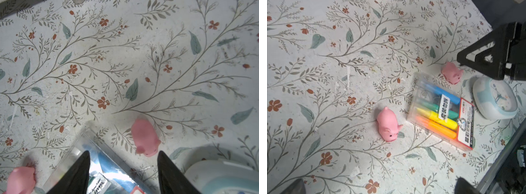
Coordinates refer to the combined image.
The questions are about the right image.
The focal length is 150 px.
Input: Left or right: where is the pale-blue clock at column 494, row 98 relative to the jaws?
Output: right
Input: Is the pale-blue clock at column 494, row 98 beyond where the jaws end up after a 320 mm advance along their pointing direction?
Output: Nope.
